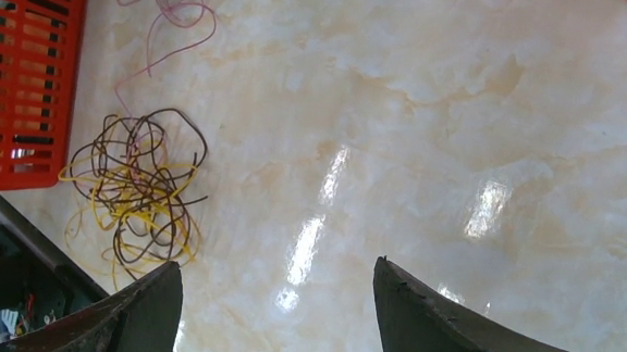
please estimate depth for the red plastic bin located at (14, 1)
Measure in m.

0.386

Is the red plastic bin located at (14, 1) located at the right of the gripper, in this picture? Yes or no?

No

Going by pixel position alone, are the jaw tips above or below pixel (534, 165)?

Below

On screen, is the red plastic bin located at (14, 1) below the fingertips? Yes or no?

No

